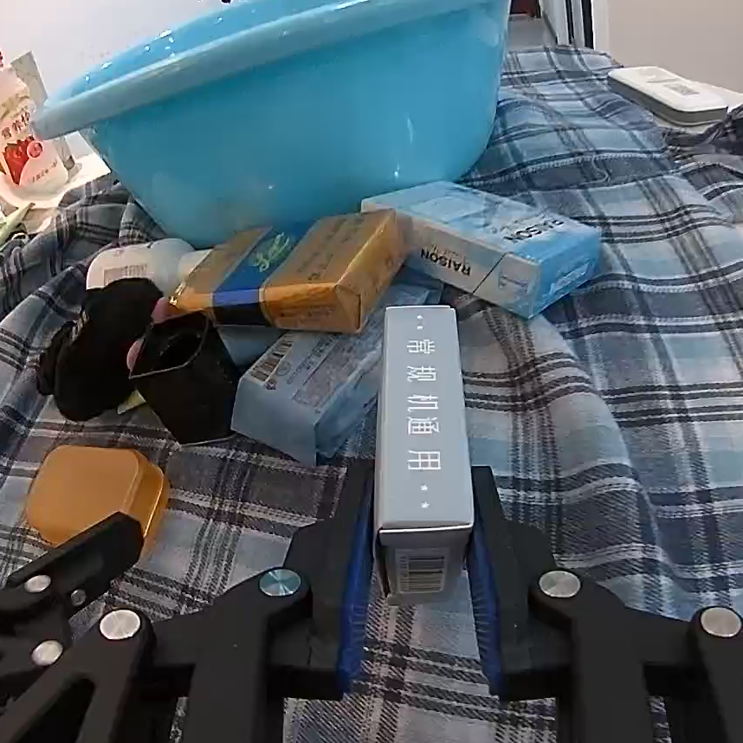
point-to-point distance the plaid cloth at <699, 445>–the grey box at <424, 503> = 10.8 cm
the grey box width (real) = 1.9 cm
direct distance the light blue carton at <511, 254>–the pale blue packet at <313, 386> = 8.1 cm
